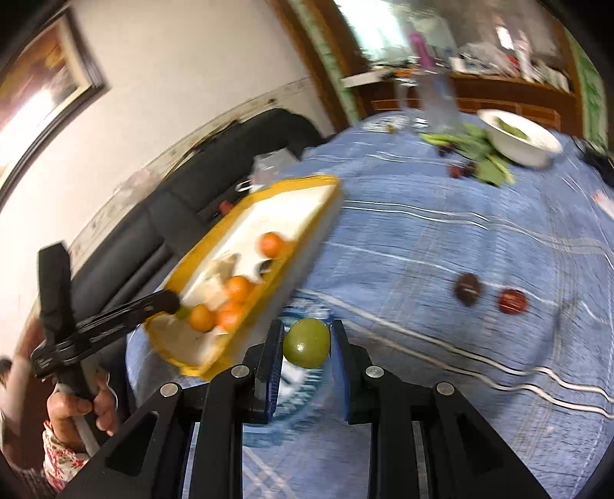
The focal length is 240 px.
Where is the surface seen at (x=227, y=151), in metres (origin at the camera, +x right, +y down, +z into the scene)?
(-0.380, -0.569, 1.046)

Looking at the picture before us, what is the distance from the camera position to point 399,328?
0.173 m

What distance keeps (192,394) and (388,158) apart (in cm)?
43.6

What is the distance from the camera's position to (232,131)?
1.091 m

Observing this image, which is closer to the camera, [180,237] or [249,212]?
[249,212]

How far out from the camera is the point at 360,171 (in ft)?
1.235

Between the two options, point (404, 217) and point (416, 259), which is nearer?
point (416, 259)

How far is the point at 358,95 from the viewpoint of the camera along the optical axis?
41.24 inches

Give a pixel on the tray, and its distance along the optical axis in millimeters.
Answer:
(215,234), 369 millimeters

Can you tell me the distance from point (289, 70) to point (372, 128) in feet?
4.281

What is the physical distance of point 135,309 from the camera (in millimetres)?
171

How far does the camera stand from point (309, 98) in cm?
141.3

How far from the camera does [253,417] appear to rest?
0.062 m

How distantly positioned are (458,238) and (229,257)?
291 mm

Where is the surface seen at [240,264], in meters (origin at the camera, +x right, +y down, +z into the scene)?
(-0.088, -0.001, 0.327)

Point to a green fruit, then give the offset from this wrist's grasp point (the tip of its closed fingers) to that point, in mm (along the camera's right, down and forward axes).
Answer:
[307, 347], offset (1, 2, -23)

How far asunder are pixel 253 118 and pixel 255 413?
56.32 inches

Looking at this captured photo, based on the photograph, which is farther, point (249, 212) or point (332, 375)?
point (249, 212)
